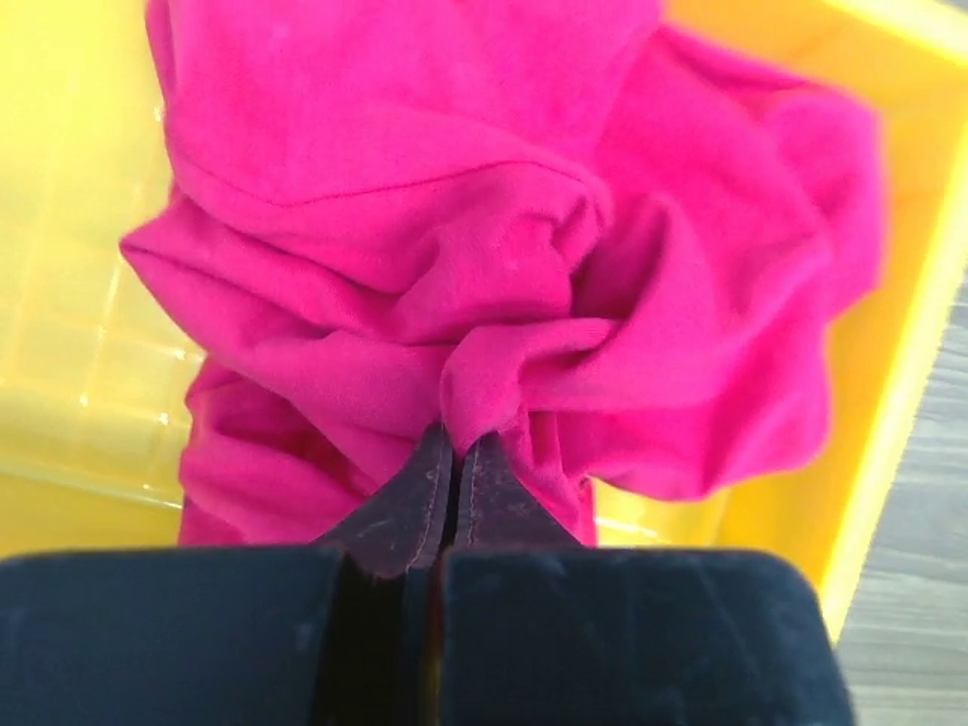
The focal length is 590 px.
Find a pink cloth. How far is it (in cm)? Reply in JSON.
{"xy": [566, 227], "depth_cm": 15.0}
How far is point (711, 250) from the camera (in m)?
0.175
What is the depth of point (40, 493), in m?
0.207
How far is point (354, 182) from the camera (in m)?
0.154
